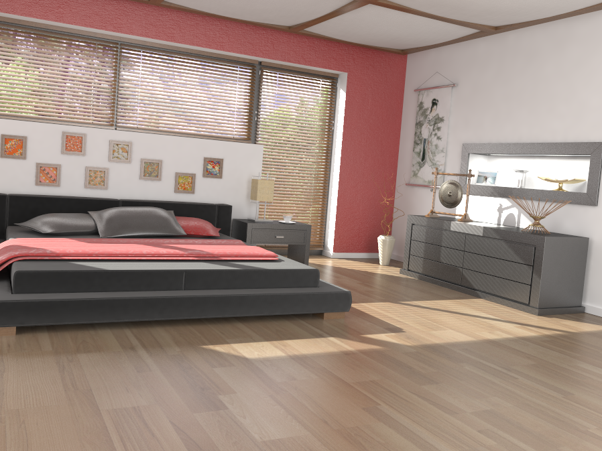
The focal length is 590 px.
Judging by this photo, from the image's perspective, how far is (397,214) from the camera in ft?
23.2

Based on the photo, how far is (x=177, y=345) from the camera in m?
3.09

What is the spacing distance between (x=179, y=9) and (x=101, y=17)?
2.32 feet

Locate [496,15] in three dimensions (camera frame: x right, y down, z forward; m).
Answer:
(1.59, -1.70, 4.80)

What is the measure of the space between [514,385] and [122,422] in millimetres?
1821

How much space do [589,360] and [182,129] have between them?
4251 mm

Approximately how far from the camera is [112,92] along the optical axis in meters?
5.68

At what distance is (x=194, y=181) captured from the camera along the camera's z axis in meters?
5.87

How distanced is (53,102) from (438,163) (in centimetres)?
392

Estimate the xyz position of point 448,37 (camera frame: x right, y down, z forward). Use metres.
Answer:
(1.43, -1.83, 5.75)

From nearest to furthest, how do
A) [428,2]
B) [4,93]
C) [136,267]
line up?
[136,267], [428,2], [4,93]

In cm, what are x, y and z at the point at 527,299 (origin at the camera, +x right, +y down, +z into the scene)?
(176, 58, 464)

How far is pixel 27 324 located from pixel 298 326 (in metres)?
1.52

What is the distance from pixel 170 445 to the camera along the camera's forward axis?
1989 mm

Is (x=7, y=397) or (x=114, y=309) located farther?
(x=114, y=309)

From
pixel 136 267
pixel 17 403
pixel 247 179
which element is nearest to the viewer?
pixel 17 403

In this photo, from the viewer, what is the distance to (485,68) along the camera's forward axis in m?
5.86

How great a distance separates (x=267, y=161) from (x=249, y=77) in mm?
932

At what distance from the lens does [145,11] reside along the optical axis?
5.58 metres

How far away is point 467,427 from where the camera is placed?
91.9 inches

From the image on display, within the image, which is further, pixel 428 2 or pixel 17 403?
pixel 428 2

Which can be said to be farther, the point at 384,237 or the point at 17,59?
the point at 384,237

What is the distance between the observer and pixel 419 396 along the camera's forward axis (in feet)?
8.62
